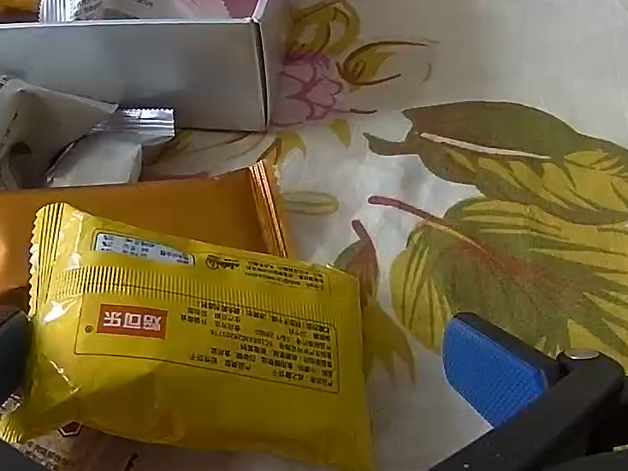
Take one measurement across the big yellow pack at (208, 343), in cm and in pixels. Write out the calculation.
Actual size ≈ 7.0 cm
Endpoints: (31, 322), (362, 362)
Apparent size = √((362 - 31)² + (362 - 322)²) = 333 px
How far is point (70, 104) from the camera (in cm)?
20.4
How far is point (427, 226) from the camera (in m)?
0.19
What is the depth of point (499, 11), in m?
0.27
